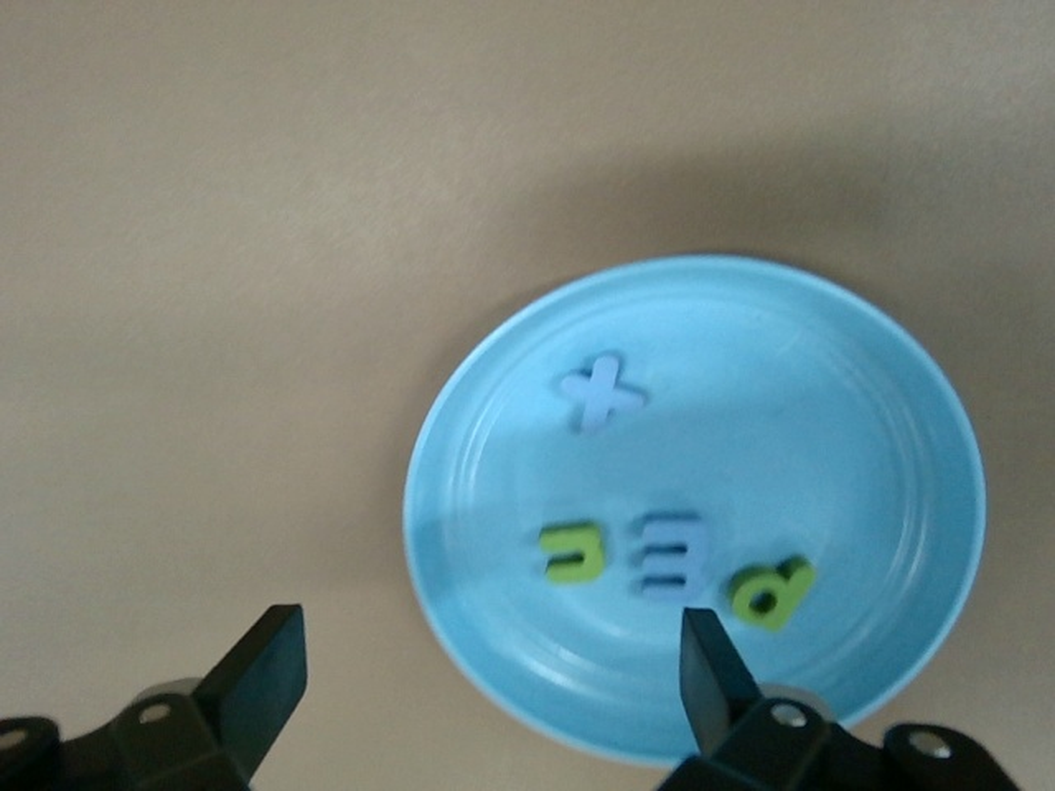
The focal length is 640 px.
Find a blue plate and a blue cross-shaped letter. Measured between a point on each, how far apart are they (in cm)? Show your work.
Blue plate: at (785, 419), depth ≈ 23.3 cm
Blue cross-shaped letter: at (602, 396), depth ≈ 23.3 cm
Offset across the image ≈ 6.8 cm
Depth offset = 23.3 − 23.3 = 0.0 cm
Total distance = √(offset across the image² + depth offset²) = √(6.8² + 0.0²) = 6.8 cm
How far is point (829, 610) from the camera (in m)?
0.249
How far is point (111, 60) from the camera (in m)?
0.222
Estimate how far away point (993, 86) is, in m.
0.199
